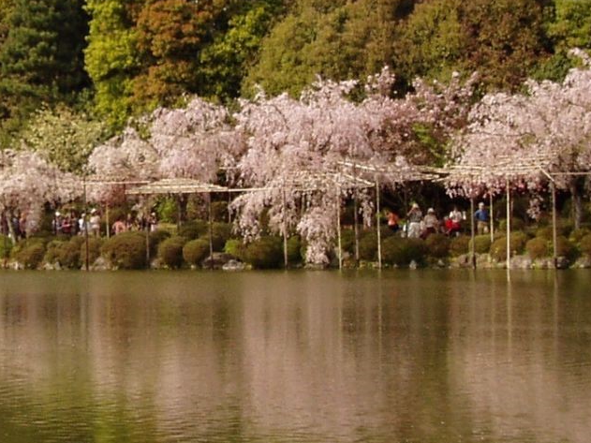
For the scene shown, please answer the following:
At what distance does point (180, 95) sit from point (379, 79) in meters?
8.32

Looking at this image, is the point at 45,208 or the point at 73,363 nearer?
the point at 73,363

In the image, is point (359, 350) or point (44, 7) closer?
point (359, 350)

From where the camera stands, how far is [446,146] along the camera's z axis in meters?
45.8

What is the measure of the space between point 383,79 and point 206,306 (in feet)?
67.3

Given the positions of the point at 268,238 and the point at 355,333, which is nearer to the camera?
the point at 355,333

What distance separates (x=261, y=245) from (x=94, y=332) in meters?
19.1

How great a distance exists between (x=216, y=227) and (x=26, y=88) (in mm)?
13763

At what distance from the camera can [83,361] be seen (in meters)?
19.0

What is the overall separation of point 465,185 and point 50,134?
49.3ft

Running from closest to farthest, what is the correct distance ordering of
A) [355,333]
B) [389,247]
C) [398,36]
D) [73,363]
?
1. [73,363]
2. [355,333]
3. [389,247]
4. [398,36]

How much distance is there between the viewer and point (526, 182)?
42649 mm

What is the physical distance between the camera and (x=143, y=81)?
53.1m

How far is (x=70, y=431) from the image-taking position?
13.7 m

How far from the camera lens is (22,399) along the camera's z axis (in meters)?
15.7

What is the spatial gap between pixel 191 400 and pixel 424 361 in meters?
4.05

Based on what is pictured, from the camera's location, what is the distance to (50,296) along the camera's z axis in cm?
3117

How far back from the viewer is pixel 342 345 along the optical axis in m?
20.9

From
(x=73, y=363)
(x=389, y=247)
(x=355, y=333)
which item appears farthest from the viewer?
(x=389, y=247)

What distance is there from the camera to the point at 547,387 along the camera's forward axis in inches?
653

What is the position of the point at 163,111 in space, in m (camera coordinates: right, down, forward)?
(-4.10, -3.42, 49.48)

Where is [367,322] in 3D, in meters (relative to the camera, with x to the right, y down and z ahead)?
(1.06, 1.51, 24.03)

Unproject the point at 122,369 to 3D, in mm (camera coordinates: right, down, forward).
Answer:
(-1986, 1707, 18224)
